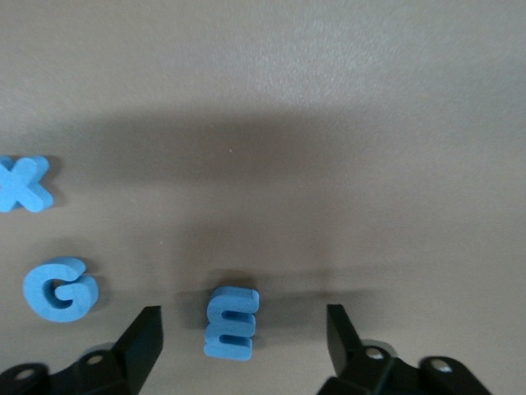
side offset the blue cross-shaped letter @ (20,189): 9.4 cm left.
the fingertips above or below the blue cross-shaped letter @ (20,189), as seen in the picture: Below.
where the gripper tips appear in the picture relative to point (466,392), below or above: Above.
